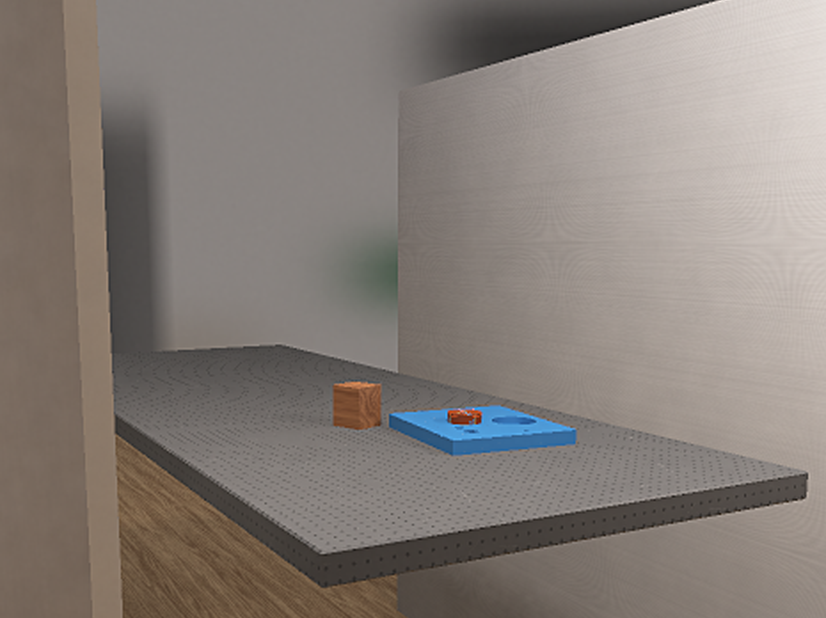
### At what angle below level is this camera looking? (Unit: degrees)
4°.

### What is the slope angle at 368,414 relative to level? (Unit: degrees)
90°.

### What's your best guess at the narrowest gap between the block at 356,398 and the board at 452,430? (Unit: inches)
0.6 in.

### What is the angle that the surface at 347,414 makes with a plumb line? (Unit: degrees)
0°.

